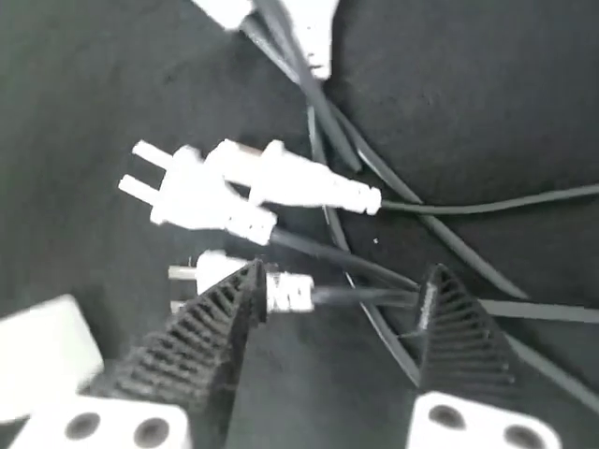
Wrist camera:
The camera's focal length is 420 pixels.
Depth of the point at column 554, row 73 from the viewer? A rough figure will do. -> Estimated at 12 cm.
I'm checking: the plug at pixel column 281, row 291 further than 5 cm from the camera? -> Yes.
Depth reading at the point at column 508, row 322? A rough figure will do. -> Estimated at 14 cm.
